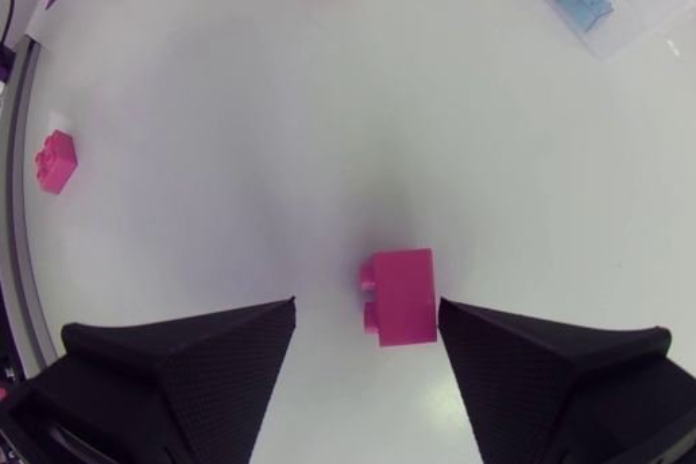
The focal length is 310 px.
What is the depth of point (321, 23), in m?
0.14
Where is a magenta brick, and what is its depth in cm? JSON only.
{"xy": [399, 297], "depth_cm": 9.9}
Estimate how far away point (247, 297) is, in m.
0.13
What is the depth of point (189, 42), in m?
0.14
